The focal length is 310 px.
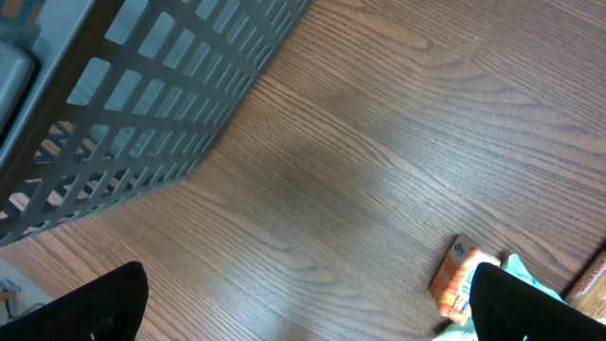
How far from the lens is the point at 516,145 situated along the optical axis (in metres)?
0.33

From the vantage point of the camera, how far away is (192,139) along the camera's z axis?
0.31 meters

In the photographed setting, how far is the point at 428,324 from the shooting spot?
13.78 inches

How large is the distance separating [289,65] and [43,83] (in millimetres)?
272

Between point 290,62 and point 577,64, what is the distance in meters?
0.30

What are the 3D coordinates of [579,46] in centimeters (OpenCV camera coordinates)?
(28.3, -12.8, 31.3)

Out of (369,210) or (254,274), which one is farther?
(254,274)

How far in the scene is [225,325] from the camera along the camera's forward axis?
0.39 m

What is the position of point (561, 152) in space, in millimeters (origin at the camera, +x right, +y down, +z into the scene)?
(270, -20, 320)

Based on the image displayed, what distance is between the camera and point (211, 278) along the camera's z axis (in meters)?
0.39

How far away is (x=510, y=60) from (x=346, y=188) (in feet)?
0.73

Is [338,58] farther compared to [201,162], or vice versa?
[201,162]

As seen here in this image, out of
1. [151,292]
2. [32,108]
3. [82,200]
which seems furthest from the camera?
[151,292]

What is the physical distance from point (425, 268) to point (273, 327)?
0.653 feet

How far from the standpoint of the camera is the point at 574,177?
0.32 m

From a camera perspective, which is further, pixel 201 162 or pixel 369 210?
pixel 201 162

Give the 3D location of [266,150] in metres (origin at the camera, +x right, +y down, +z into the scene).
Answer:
(-0.045, -0.026, 0.374)

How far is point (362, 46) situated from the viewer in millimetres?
350

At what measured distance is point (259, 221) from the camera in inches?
14.96

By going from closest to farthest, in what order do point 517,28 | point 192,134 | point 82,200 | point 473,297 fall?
point 473,297
point 82,200
point 192,134
point 517,28

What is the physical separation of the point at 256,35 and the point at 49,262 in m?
0.44

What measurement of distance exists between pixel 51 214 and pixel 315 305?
285 millimetres

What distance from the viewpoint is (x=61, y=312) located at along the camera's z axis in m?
0.07
